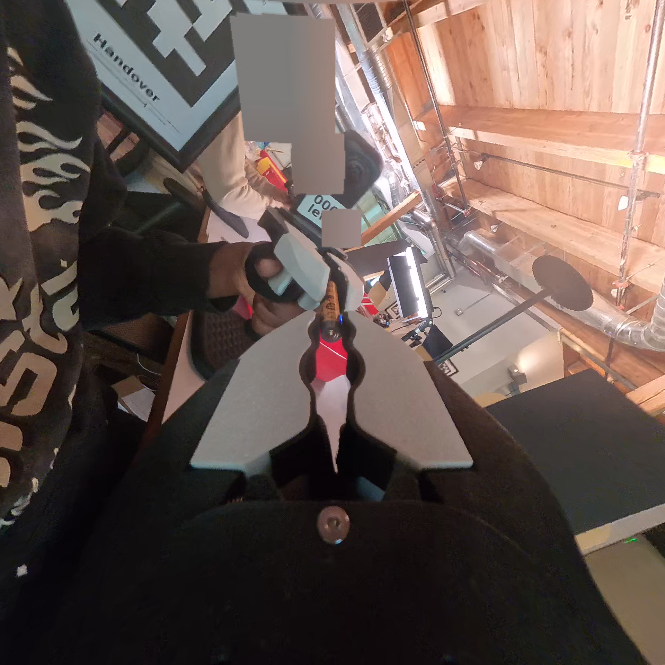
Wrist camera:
1. Which is the more distant of the spot at pixel (450, 389) and the spot at pixel (502, 533)?
spot at pixel (450, 389)
2. Quick one: depth of the spot at pixel (554, 261)? Answer in m. Leave out the unit.
1.628
3. Tell me how far into the scene the spot at pixel (46, 203) sits, measured from the camera. Answer in m. Leave out the unit.
0.236
4. Work out how far the spot at pixel (380, 283) is from the spot at pixel (502, 533). Answer in m. Leave out the unit.
3.318
5. More than 3.5 m between the camera and the spot at pixel (606, 574)?
Yes.
6. camera to the spot at pixel (77, 524) distance pls
Answer in m. Leave out the unit.
0.215
7. how far apart the spot at pixel (77, 524) and the spot at pixel (450, 389)
Answer in m. Leave out the unit.
0.297
